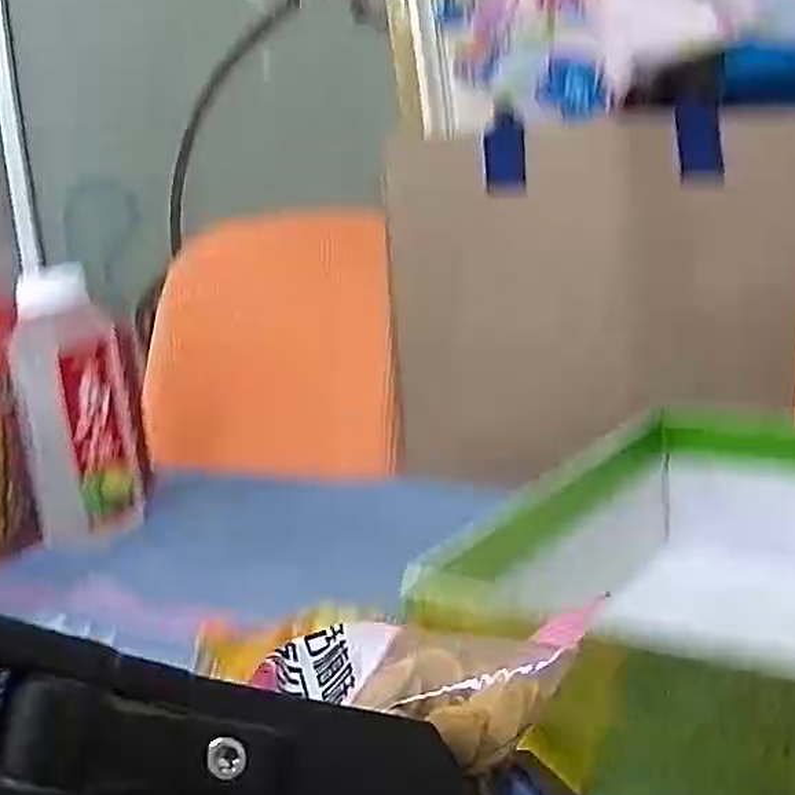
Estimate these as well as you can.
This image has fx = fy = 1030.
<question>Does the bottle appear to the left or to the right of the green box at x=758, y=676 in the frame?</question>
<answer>left</answer>
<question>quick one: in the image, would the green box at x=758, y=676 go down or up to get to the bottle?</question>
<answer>up</answer>
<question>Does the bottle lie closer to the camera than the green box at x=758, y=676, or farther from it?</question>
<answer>farther</answer>
